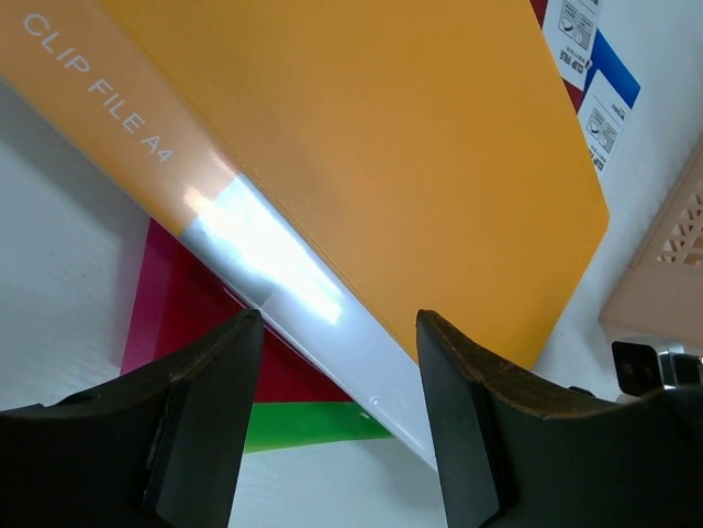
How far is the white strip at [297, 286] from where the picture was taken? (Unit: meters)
That's 0.187 meters.
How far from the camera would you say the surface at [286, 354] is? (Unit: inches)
Estimated at 8.4 inches.
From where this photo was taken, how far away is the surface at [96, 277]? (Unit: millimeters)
The depth is 171 millimeters.
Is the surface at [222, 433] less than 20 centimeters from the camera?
Yes
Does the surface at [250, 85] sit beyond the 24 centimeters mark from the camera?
No
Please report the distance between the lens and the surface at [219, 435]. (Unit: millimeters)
Its depth is about 102 millimeters.
